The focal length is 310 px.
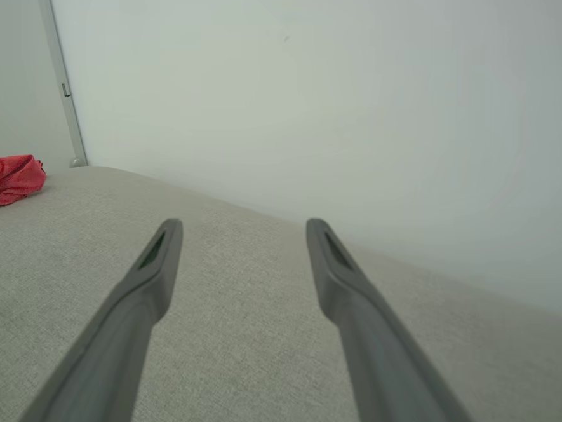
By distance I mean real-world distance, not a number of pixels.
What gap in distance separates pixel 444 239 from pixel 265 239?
0.329 metres

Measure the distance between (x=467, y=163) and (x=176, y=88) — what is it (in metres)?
0.576

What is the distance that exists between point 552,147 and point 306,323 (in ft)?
1.400

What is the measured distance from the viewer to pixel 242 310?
0.304 m

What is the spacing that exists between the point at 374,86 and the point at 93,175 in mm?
535

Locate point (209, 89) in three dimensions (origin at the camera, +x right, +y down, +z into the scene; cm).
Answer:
(-15.1, -25.5, 63.5)

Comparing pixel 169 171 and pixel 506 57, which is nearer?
pixel 506 57

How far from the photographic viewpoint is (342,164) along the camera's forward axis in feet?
1.917

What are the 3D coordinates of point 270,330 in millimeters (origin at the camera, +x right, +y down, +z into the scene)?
(-10, 111, 289)

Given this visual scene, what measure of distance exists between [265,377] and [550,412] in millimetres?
230

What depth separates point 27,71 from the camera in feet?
2.323

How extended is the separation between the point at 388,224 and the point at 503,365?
0.319m

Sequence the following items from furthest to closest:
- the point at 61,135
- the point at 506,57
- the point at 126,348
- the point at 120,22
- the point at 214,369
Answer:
the point at 61,135 → the point at 120,22 → the point at 506,57 → the point at 214,369 → the point at 126,348

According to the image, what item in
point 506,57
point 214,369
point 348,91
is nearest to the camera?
point 214,369

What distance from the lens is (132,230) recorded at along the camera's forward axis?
1.308 ft

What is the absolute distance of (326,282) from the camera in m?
0.085

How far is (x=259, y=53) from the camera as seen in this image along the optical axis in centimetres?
56.5

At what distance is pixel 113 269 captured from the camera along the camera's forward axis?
32.8 centimetres

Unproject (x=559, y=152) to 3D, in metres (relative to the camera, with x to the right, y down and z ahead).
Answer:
(0.380, -0.080, 0.458)

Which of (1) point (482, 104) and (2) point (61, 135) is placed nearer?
(1) point (482, 104)

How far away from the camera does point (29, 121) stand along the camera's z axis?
2.447ft

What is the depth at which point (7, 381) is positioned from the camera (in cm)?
21.3
